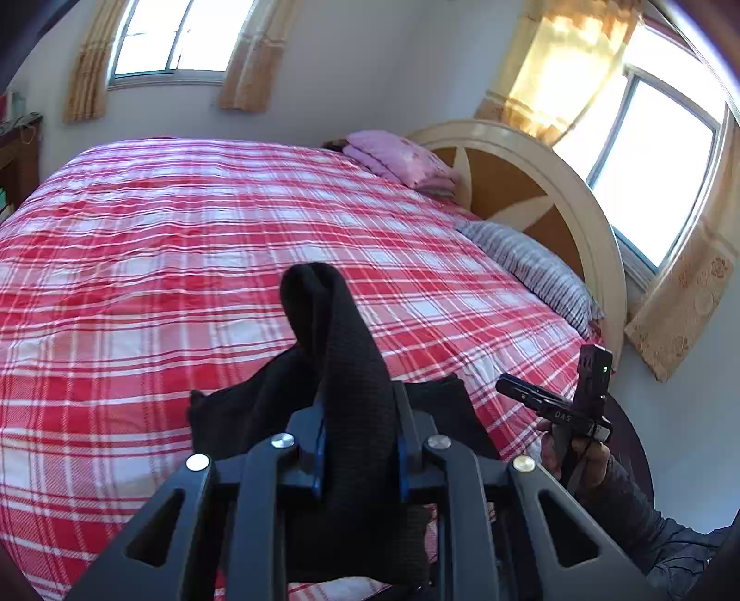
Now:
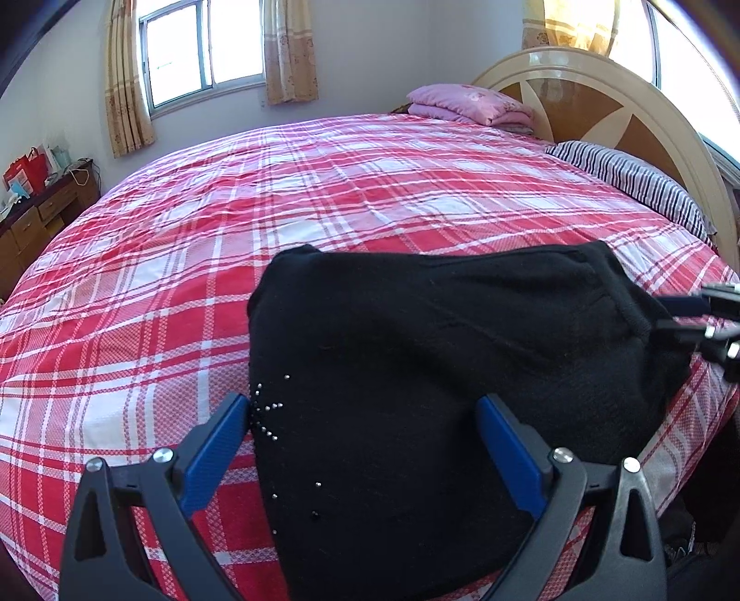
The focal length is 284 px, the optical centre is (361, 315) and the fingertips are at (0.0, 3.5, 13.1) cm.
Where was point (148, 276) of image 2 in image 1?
[127, 349]
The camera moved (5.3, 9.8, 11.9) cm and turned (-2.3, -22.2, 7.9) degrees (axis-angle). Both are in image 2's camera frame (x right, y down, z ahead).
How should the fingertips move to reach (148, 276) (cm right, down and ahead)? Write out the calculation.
In image 1: (127, 349)
Lens distortion: too large to triangulate
Estimated depth ≈ 22.0 cm
Right of the camera ≈ -21.0 cm
Down from the camera ≈ -3.8 cm
From the fingertips = (right, down, depth) − fingertips = (-21.0, -3.8, 22.0) − (0.0, 3.5, 13.1) = (-21.0, -7.3, 8.9) cm
Is that point where the fingertips would close? no
